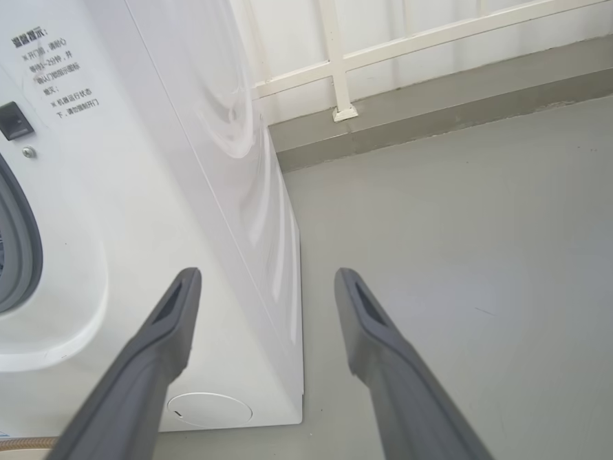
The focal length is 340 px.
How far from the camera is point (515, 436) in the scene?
0.410 m

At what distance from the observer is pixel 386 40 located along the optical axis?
0.965 m

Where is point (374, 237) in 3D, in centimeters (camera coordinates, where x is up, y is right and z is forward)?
(-1.4, 13.8, 72.4)

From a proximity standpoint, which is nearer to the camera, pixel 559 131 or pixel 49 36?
pixel 49 36

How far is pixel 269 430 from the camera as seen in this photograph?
0.471 m

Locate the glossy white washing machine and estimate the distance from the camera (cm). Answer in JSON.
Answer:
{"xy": [147, 196], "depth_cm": 22.2}

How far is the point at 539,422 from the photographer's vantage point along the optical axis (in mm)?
417

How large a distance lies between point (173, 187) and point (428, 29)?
0.998 metres

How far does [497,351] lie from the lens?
0.494 m

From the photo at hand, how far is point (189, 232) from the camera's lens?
24.4 cm

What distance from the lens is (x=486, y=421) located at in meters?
0.429

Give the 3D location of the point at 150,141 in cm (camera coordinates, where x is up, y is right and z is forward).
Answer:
(5.7, -9.9, 20.2)

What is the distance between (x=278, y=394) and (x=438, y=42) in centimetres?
98.1

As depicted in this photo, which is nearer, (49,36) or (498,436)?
(49,36)

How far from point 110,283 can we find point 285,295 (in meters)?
0.272

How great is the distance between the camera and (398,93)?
3.521 feet

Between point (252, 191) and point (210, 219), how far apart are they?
160 millimetres
